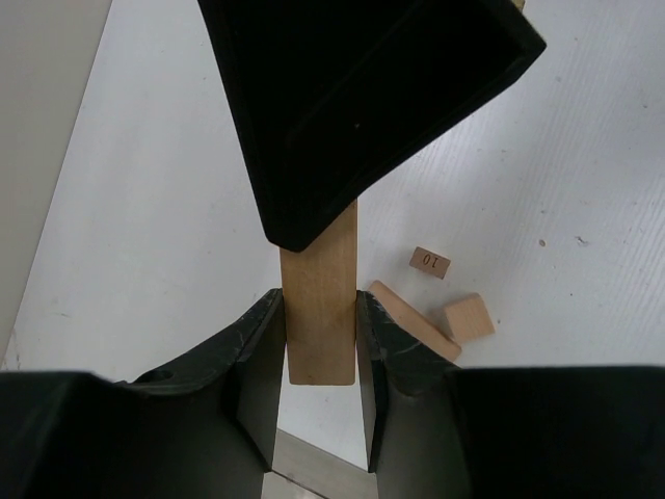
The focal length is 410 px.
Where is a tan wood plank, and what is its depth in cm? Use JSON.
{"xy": [320, 313], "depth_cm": 13.9}
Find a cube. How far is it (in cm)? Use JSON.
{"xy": [468, 317], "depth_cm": 30.4}
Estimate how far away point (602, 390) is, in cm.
3.2
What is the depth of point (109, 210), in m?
0.431
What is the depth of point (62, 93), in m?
0.426
